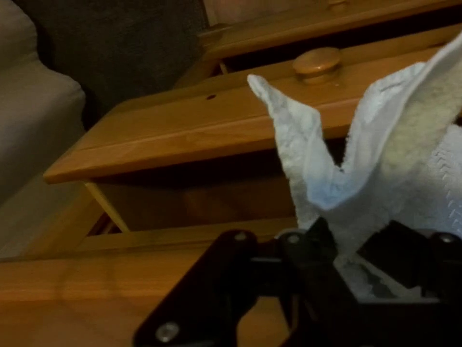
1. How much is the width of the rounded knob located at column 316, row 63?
39 mm.
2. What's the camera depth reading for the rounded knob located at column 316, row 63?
296 mm.
